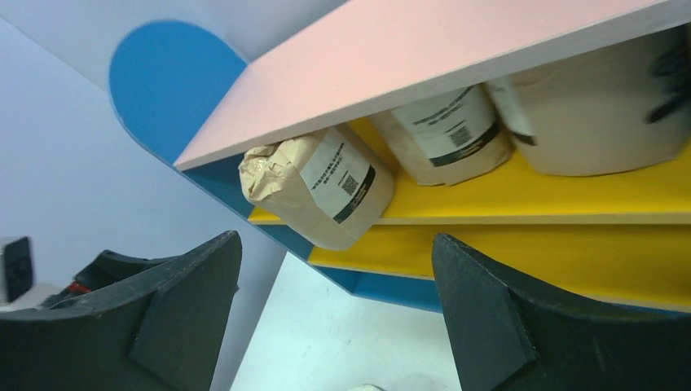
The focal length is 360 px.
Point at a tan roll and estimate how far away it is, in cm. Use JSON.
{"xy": [315, 177], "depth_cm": 29.2}
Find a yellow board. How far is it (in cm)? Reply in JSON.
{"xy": [620, 264], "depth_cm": 31.2}
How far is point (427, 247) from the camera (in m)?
0.46
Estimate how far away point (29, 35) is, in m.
0.64
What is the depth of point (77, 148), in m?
0.66
